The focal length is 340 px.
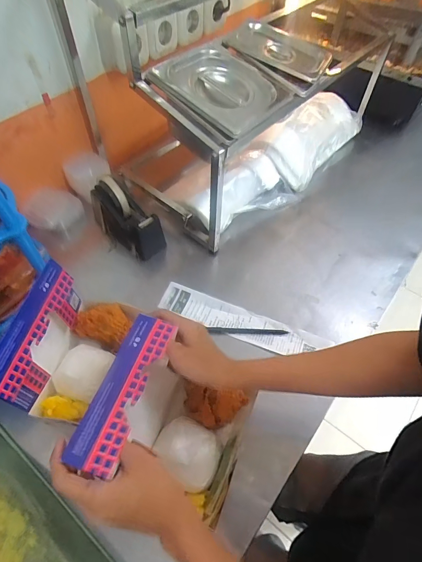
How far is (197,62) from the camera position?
1.718 feet

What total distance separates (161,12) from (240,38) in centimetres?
15.4

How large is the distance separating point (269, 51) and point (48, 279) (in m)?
0.516

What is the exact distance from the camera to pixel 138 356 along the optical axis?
38.8cm

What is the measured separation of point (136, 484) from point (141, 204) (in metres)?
0.570

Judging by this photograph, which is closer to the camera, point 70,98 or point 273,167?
point 70,98

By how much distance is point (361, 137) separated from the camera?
838mm

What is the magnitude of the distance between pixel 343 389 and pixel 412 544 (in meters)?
0.179

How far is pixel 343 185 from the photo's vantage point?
784 mm

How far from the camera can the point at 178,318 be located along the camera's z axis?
42.9 cm

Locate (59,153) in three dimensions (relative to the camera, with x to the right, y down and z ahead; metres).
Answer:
(-0.286, -0.242, 0.638)

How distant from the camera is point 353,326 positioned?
575 millimetres

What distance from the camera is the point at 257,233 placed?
71.3cm

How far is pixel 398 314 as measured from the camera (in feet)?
1.895

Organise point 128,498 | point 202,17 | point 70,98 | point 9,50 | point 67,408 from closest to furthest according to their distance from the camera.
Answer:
point 128,498 → point 67,408 → point 9,50 → point 70,98 → point 202,17

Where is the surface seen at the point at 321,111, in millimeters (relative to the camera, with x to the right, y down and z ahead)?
(253, -386, 768)

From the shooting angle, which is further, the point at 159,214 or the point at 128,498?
the point at 159,214

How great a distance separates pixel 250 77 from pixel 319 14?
50.9 centimetres

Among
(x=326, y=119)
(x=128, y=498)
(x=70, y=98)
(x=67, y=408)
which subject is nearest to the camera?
(x=128, y=498)

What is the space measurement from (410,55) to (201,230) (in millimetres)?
657

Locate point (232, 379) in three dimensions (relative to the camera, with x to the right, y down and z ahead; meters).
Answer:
(0.024, 0.114, 0.390)

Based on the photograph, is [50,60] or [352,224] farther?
[352,224]

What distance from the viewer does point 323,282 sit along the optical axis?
62.4 centimetres
